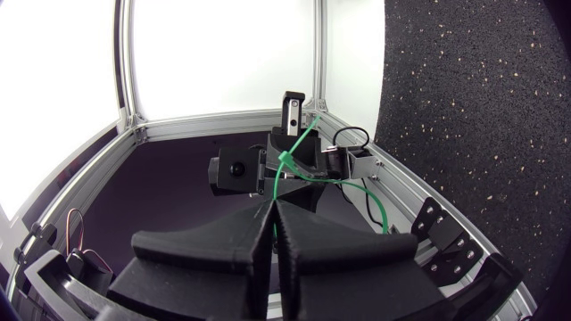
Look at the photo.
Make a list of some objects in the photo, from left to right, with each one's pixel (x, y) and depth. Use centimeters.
- aluminum frame: [126, 86], 58.9 cm
- aluminum frame: [235, 122], 74.6 cm
- aluminum frame: [319, 12], 63.0 cm
- aluminum frame: [396, 183], 37.2 cm

